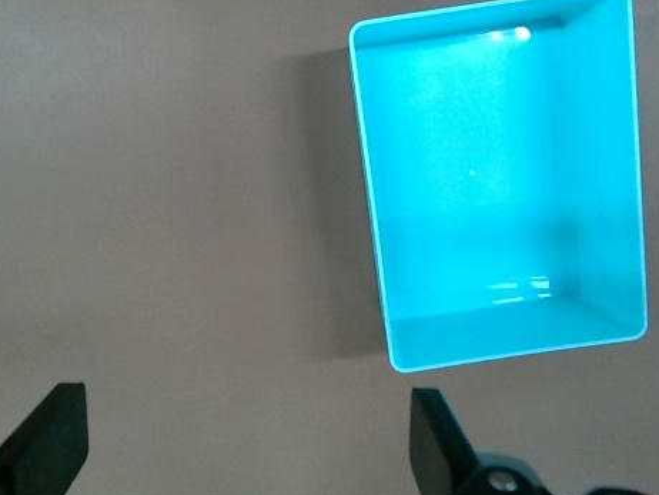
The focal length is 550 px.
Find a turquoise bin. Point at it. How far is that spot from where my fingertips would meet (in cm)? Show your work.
Where the fingertips would meet: pixel (253, 397), depth ~ 16.4 cm
Turquoise bin: pixel (497, 111), depth ~ 57.6 cm
Ahead = object depth - fingertip depth = 57.6 - 16.4 = 41.2 cm
Right of the fingertips ~ 22.7 cm
Down from the fingertips ~ -14.8 cm
Total distance = sqrt(ahead**2 + right**2 + down**2) = sqrt(41.2**2 + 22.7**2 + (-14.8)**2) = 49.3 cm
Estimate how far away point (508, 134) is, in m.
0.580
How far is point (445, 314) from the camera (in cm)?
60.9
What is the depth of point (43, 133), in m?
0.582
